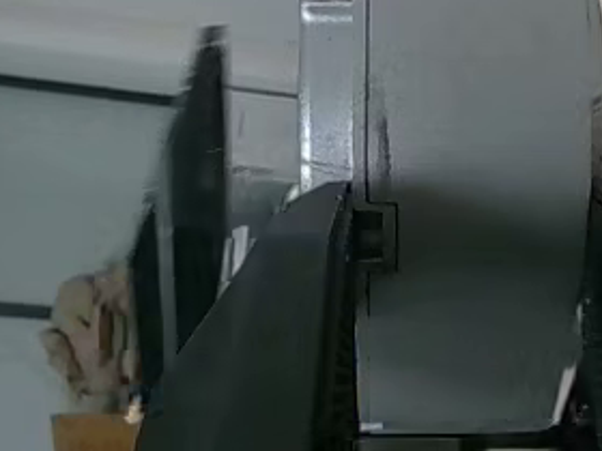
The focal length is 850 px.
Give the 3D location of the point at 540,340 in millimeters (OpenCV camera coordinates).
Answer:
(28, 13, 99)

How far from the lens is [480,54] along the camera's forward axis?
9.1 centimetres

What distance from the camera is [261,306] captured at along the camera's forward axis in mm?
72

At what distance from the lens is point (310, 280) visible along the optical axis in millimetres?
74

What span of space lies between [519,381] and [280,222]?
3.9cm

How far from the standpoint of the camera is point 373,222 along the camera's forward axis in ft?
0.303

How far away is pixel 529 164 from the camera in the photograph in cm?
8.9

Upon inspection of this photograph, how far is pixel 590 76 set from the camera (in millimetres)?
90

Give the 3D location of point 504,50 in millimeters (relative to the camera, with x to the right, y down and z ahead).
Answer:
(22, -19, 91)

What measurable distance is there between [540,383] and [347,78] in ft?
0.142

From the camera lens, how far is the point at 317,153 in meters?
0.103

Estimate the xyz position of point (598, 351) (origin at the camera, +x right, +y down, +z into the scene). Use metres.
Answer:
(0.031, 0.013, 0.090)

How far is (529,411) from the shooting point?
0.107 meters

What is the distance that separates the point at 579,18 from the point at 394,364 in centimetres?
4.5

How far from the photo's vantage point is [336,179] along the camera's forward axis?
99 mm
